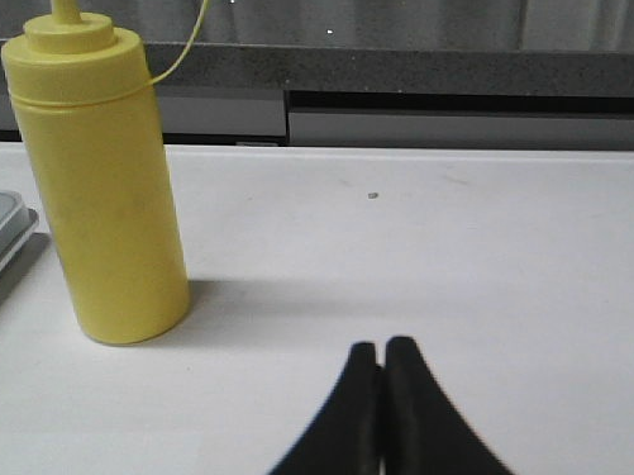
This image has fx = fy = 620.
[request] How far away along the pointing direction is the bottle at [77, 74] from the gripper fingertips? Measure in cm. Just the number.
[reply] 17.7
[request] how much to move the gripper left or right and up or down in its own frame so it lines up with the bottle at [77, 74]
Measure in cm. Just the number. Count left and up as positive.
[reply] [13.6, 3.3]
